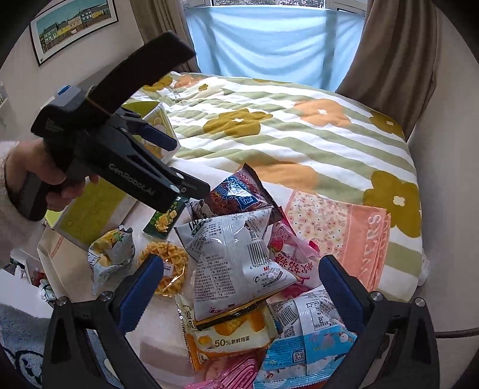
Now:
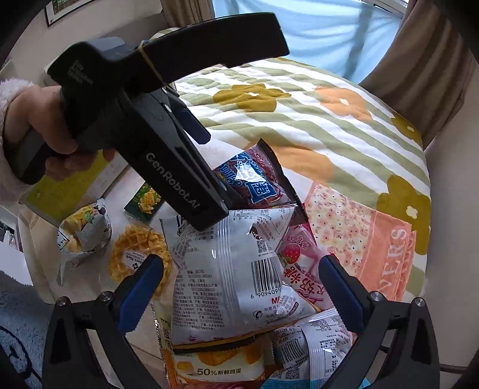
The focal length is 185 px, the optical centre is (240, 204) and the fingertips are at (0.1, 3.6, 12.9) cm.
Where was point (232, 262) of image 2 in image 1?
[235, 246]
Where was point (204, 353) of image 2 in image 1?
[219, 325]
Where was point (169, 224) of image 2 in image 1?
[183, 230]
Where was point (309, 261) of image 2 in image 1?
[291, 248]
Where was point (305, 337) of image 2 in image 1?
[295, 302]
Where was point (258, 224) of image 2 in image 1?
[248, 221]
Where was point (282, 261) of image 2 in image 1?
[270, 250]
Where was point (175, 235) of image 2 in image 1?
[190, 237]
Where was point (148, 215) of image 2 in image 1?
[164, 233]
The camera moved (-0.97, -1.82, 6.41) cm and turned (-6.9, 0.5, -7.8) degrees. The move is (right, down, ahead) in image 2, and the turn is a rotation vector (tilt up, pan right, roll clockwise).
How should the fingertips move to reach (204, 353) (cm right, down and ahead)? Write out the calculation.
Match in image 1: (219, 325)
Lens distortion: too large to triangulate
Estimated depth ≈ 11.0 cm
Right of the camera ≈ -2.9 cm
Down from the camera ≈ 12.0 cm
Offset = (right, down, depth) − fingertips = (-2.9, 12.0, 11.0) − (0.1, 3.6, 12.9) = (-3.0, 8.4, -1.9) cm
Would the fingertips close on that exact spot? no
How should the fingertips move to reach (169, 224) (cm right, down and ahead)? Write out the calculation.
Match in image 1: (183, 230)
Lens distortion: small
With the camera's turn undone = (183, 230) rotated by (6.9, -0.5, 7.8) degrees = (180, 200)
Shift in y = 200 − 224 = -24 px
Pixels from centre = 200 − 204 = -4 px
Depth = (focal length × move down − pixels from centre × move ahead) ÷ shift = (185 × (-1.82) − (-4) × 6.41) ÷ (-24) = (-336.7 − (-25.64)) ÷ (-24) = -311.06 ÷ (-24) = 13.0 cm
Right of the camera ≈ -5.2 cm
Down from the camera ≈ 1.5 cm
Offset = (right, down, depth) − fingertips = (-5.2, 1.5, 13.0) − (0.1, 3.6, 12.9) = (-5.3, -2.1, 0.1) cm
Would the fingertips close on that exact spot? no
